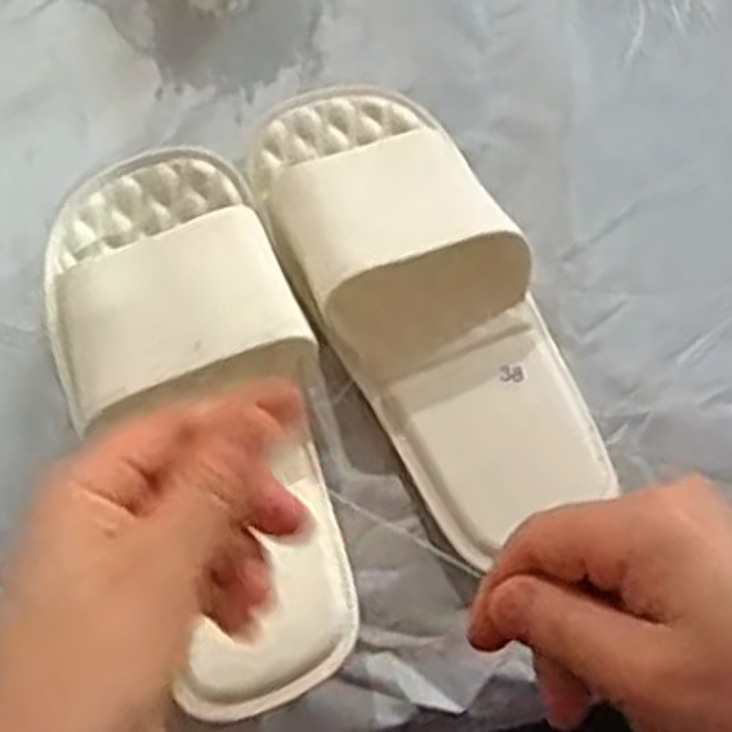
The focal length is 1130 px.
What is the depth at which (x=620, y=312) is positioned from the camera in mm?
506

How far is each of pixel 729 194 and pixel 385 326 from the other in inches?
6.99

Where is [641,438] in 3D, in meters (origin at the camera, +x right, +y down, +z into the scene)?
(0.117, 0.029, 0.489)

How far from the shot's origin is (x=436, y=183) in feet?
1.634

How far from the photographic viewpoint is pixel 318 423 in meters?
0.482

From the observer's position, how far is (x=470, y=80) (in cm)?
54.6

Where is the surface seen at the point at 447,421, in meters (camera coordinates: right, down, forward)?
(0.033, 0.021, 0.469)

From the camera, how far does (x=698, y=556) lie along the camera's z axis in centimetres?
33.1

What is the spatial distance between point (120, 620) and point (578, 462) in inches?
8.85

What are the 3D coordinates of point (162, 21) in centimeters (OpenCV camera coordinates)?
(-10.1, -17.1, 54.3)

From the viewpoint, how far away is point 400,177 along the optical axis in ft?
1.632

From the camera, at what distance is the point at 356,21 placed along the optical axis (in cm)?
55.3

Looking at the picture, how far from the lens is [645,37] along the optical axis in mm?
554

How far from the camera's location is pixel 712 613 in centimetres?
32.4
